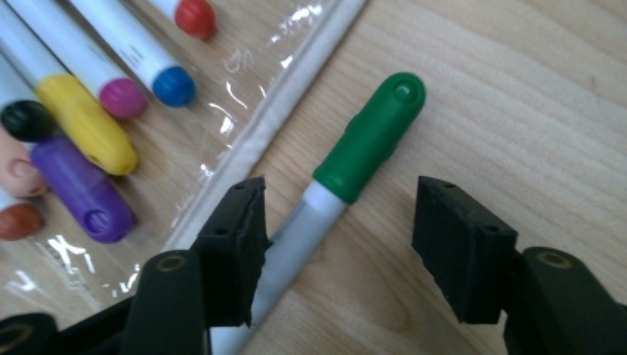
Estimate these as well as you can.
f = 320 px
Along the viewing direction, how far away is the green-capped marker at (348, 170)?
The green-capped marker at (348, 170) sits about 4.0 in away.
